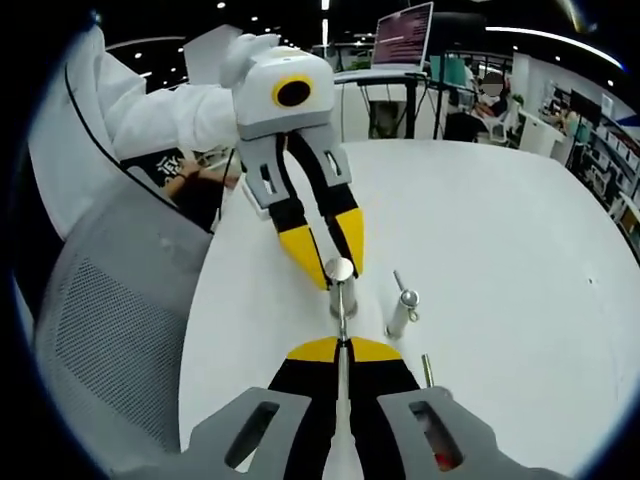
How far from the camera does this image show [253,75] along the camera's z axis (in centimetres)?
9.3

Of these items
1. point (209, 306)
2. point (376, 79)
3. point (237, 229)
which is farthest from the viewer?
point (376, 79)

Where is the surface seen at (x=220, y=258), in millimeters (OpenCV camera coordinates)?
(-144, 16, 248)

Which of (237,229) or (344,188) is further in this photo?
(237,229)

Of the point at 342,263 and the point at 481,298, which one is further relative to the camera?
the point at 481,298

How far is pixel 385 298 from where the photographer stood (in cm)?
19.4

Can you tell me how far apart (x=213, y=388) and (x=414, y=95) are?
0.875m

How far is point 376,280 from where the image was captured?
0.208 meters

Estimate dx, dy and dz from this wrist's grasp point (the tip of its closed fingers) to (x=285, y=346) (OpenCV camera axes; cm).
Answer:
(-4.5, 2.6, 4.4)

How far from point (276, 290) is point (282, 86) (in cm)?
18.2

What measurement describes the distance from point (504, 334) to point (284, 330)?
216mm

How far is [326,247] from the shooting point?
245mm

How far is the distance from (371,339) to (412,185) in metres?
0.251

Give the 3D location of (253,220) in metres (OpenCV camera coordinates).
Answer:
(-0.114, -0.037, 0.293)

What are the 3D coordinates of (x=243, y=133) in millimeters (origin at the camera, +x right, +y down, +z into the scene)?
(-66, -84, 133)

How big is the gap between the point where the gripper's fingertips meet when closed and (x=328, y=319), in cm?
6.0

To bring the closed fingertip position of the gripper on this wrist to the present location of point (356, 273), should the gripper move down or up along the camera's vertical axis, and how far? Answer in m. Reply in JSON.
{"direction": "up", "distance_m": 0.042}

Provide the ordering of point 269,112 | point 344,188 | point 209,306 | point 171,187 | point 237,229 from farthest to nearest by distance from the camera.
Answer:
point 171,187 → point 237,229 → point 209,306 → point 344,188 → point 269,112

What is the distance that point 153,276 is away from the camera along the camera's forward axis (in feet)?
0.626

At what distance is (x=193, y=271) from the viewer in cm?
24.1

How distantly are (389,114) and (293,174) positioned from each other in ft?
7.131

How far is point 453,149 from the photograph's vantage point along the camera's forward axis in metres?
0.423

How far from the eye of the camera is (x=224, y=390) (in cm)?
13.9

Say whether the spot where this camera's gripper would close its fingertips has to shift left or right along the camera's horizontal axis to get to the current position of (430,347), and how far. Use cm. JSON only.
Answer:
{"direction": "right", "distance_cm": 8.0}

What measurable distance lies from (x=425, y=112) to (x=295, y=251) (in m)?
1.982

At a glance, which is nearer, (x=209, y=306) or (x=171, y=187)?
(x=209, y=306)

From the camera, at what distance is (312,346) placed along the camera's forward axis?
94 mm
